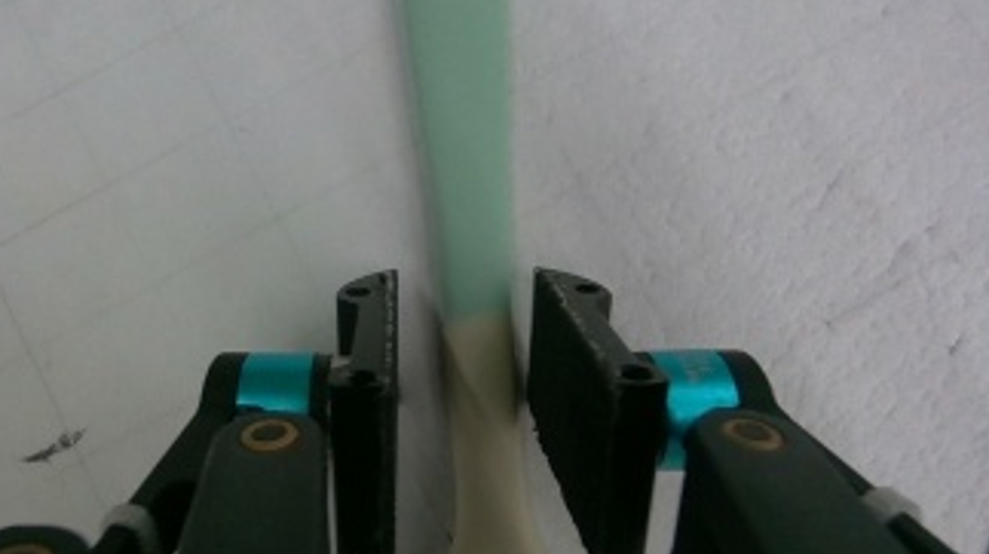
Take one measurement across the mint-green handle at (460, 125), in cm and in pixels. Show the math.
Actual size ≈ 1.5 cm
Edges: (425, 128), (511, 123)
Size in pixels = √((511 − 425)² + (128 − 123)²) = 86 px
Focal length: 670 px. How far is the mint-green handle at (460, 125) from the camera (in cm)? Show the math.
Distance from the camera = focal length × actual size ÷ size in pixels = 670 × 1.5 ÷ 86 = 11.7 cm
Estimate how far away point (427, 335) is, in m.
0.106
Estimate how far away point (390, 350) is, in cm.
7.7
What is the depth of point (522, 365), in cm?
9.7
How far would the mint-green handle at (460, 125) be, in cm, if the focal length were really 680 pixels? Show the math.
Distance from the camera = focal length × actual size ÷ size in pixels = 680 × 1.5 ÷ 86 = 11.9 cm
